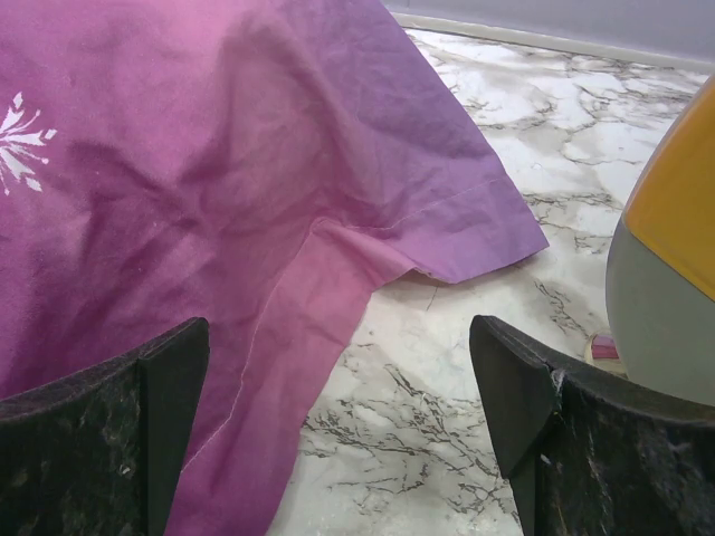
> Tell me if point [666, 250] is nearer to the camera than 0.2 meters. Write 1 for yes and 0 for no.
1
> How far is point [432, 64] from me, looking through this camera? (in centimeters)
38.6 centimeters.
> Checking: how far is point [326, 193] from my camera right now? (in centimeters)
21.9 centimeters.
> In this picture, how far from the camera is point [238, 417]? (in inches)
7.1 inches.
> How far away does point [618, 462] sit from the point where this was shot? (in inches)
2.6 inches.
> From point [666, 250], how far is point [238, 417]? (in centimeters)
17.2 centimeters.
